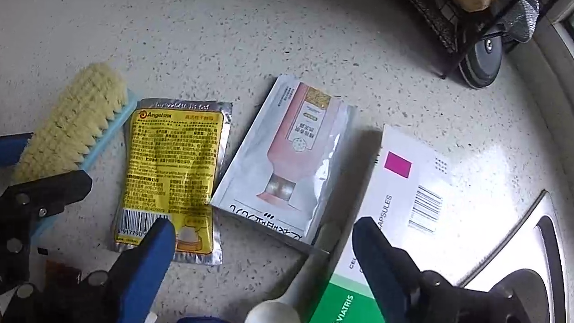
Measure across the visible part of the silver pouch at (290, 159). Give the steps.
Physical span ≈ 6.1 cm
Opposite edges: (245, 136), (334, 181)
Apparent span = √((334 − 245)² + (181 − 136)²) = 100 px
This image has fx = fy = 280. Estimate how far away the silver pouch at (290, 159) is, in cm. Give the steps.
Depth = focal length × physical span / apparent span = 280 × 6.1 / 100 = 17.1 cm
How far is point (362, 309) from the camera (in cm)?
11.8
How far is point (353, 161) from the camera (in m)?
0.172
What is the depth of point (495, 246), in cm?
15.4
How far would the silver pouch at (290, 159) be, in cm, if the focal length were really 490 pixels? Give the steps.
Depth = focal length × physical span / apparent span = 490 × 6.1 / 100 = 29.9 cm
